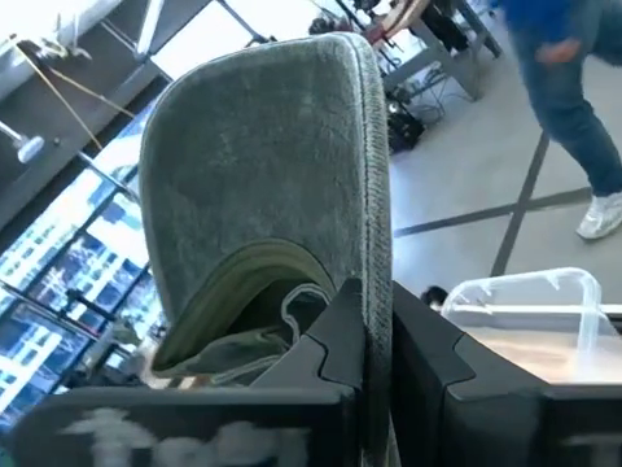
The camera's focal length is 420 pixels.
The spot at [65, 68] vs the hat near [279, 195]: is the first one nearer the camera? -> no
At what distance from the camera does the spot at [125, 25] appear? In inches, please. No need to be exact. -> 161 inches or so.
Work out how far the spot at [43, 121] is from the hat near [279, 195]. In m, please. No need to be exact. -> Straight line: 4.50 metres.
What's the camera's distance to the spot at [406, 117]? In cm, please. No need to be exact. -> Approximately 364 centimetres.
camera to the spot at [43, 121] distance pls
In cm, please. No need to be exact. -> About 389 centimetres from the camera.
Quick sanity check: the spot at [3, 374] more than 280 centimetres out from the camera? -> yes
